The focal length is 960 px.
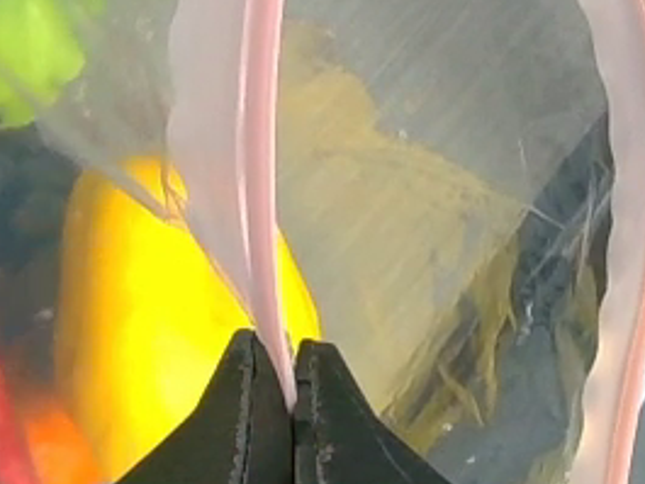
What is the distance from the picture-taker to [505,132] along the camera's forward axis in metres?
0.560

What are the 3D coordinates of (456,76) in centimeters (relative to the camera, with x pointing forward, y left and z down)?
(53.8, -7.5, -9.3)

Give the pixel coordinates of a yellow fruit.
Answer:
(149, 327)

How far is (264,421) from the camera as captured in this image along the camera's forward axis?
0.106 m

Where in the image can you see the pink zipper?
(254, 10)

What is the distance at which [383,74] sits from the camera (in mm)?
515

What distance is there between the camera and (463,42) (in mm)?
537

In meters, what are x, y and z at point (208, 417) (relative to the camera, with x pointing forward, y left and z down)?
(0.106, 0.013, 0.019)

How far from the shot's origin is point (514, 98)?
1.836ft

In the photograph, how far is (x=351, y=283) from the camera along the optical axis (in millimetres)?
512

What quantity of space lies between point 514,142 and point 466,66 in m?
0.056

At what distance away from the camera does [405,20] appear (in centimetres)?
51.6

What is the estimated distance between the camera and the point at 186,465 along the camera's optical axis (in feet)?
0.300
